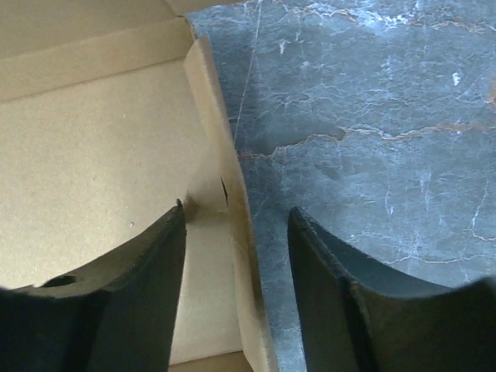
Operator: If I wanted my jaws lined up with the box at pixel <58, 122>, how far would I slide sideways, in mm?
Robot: Close to 73mm left.
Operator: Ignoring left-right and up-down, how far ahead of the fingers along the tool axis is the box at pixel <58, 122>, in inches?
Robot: That'd be 1.1in.
